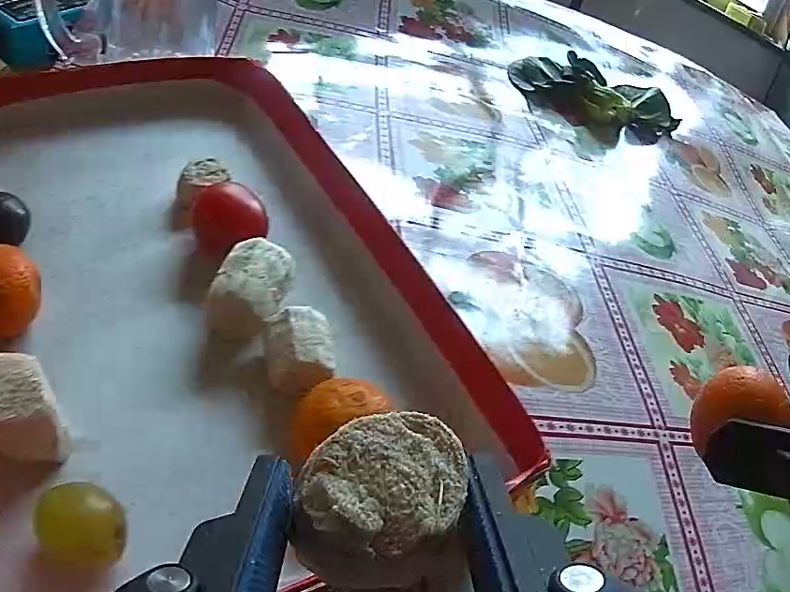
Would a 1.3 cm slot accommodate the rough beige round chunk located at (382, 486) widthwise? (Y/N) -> N.
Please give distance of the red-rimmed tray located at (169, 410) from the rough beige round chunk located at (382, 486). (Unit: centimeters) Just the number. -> 11.1
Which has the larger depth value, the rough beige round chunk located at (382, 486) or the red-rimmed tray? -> red-rimmed tray
